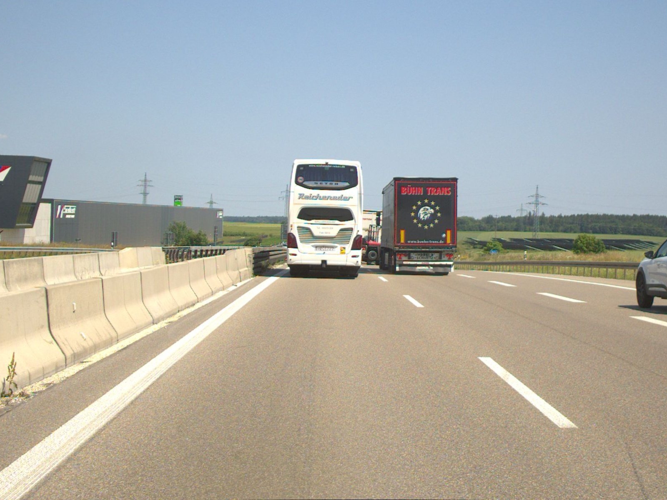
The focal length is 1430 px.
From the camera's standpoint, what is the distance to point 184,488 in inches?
335

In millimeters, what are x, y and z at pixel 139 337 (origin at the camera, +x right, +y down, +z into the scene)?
(-2689, 1205, 19880)

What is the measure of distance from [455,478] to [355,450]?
3.99ft

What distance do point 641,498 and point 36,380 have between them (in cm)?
701

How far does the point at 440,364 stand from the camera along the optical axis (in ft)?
52.9

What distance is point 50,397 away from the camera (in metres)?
12.7

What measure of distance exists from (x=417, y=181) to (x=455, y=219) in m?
2.12

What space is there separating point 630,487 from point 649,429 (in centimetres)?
257

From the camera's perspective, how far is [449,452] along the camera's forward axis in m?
9.74

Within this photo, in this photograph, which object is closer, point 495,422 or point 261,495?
point 261,495

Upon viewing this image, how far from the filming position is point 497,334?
2085 centimetres

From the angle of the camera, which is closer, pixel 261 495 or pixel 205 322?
pixel 261 495

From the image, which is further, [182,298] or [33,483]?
[182,298]

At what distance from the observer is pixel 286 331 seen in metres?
21.1

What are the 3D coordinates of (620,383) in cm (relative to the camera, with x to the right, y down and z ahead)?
(289, 134, 1435)

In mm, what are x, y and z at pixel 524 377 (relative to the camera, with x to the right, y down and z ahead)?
(1994, 1322, 14876)

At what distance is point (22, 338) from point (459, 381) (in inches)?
171

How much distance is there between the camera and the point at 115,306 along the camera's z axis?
62.4 ft

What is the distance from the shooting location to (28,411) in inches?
460

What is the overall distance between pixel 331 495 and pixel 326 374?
21.9 feet

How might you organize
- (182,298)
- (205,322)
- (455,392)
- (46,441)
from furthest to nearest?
(182,298) > (205,322) > (455,392) > (46,441)

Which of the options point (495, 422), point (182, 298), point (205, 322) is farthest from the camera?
point (182, 298)

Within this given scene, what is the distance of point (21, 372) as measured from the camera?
12793 millimetres
